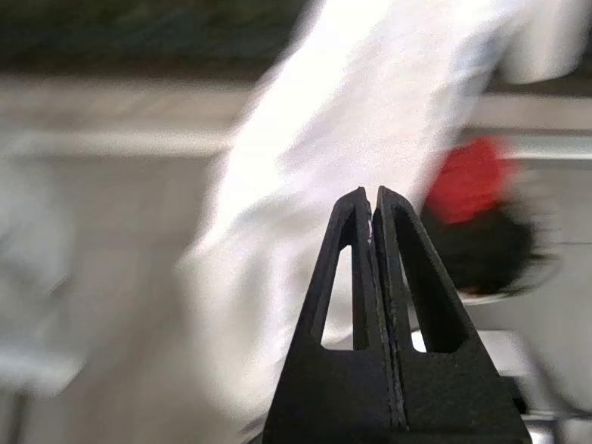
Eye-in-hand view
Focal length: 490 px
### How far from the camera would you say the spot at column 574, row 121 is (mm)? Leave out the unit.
1161

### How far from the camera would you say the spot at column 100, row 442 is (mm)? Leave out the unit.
1117

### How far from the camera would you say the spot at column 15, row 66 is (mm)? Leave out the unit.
1230

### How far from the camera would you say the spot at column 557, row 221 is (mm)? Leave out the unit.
1371

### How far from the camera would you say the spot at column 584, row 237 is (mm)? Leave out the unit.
1357

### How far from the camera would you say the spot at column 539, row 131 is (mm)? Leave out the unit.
1168

